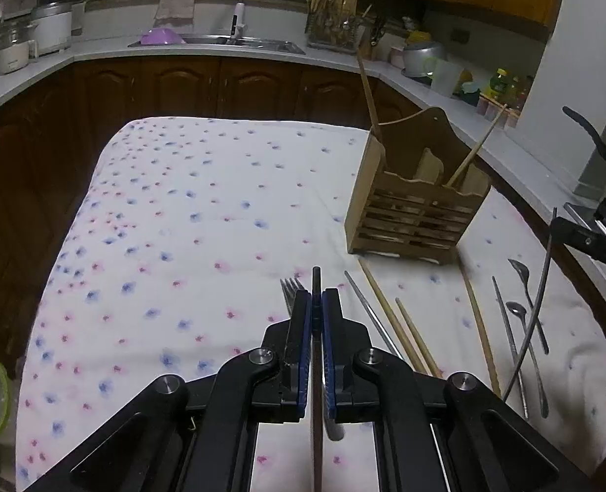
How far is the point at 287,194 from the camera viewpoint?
431mm

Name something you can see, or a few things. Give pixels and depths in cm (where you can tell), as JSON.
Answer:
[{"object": "pale countertop", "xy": [189, 49], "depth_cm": 97.9}, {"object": "flowered tablecloth", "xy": [189, 243], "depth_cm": 32.8}, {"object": "sink", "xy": [229, 40]}, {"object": "thin metal utensil", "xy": [315, 391]}]

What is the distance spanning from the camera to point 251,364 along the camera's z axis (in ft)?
0.245

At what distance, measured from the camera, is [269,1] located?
127.4 centimetres

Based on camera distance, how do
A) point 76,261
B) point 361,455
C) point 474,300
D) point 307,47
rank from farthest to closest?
point 307,47 > point 474,300 > point 76,261 > point 361,455

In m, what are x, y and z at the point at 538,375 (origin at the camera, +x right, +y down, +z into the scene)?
(0.284, 0.167, 0.265)

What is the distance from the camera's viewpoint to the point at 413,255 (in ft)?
1.237

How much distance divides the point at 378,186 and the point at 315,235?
10.8cm

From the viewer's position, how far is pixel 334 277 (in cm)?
33.7

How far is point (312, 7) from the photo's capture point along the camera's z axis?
122.7 centimetres

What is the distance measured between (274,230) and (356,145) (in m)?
0.320

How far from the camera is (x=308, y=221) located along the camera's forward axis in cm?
39.6

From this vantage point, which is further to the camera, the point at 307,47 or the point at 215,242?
the point at 307,47

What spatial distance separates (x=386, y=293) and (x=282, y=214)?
0.167m

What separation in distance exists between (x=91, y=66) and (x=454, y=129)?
1439 mm

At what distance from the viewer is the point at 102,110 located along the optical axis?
1057 mm

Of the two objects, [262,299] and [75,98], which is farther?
[75,98]

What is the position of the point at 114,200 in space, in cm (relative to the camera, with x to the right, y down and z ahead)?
(-25.3, -5.6, 35.0)
